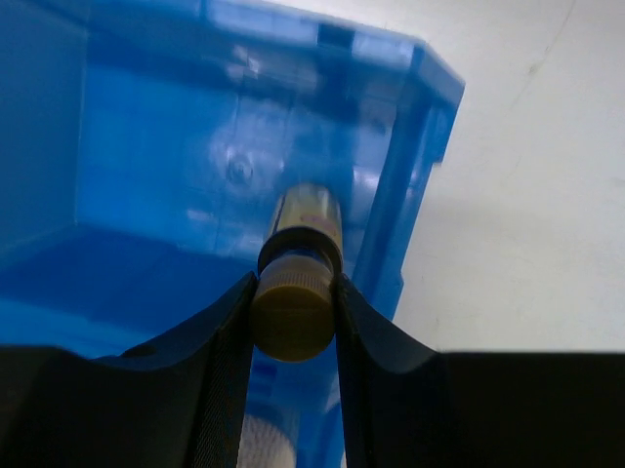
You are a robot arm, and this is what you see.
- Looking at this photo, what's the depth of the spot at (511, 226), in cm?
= 26.7
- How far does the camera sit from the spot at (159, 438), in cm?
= 6.2
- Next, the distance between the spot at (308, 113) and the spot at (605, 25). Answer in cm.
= 19.0
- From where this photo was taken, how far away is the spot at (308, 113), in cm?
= 24.9
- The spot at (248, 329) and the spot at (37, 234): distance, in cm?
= 18.8
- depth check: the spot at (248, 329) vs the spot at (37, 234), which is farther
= spot at (37, 234)
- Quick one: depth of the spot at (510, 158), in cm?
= 25.5
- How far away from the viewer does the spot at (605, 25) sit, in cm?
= 23.3
